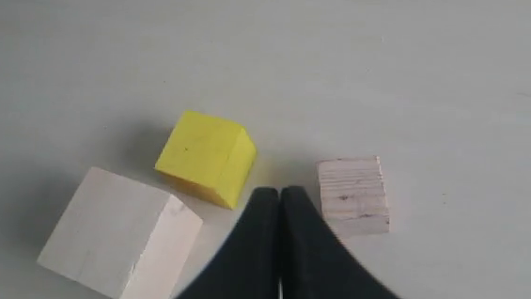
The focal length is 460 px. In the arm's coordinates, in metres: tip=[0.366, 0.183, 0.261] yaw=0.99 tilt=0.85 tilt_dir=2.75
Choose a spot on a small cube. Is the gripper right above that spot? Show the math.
Small cube: at (351, 185)
Where the gripper would land: (343, 296)
Gap right in the picture ≈ 0.014 m
Gap up in the picture ≈ 0.075 m
Picture right, in the arm's axes = (cos(yaw), sin(yaw)) = (cos(0.99), sin(0.99)) = (0.549, 0.836)
Picture up, in the arm's axes = (-sin(yaw), cos(yaw)) = (-0.836, 0.549)
Move = gap right · picture right + gap up · picture up = 0.014 · (0.549, 0.836) + 0.075 · (-0.836, 0.549) = (-0.055, 0.053) m
New position = tip + move = (0.366, 0.183) + (-0.055, 0.053) = (0.311, 0.236) m
Distance to move = √((-0.055)² + 0.053²) = 0.076 m
Lined up (within 0.02 m)? 0.076 ≥ 0.02, so no
